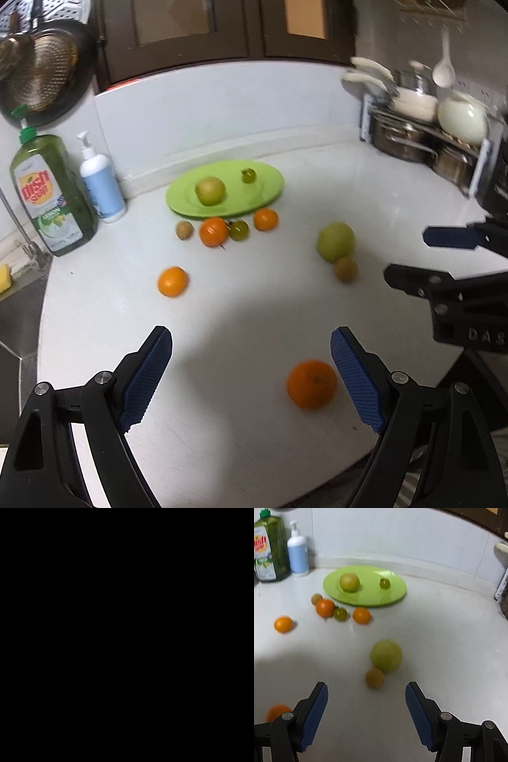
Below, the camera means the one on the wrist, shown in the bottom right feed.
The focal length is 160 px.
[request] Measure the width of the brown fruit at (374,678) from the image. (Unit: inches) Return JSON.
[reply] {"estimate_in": 1.1}
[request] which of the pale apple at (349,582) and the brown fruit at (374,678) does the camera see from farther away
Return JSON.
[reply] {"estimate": "pale apple"}
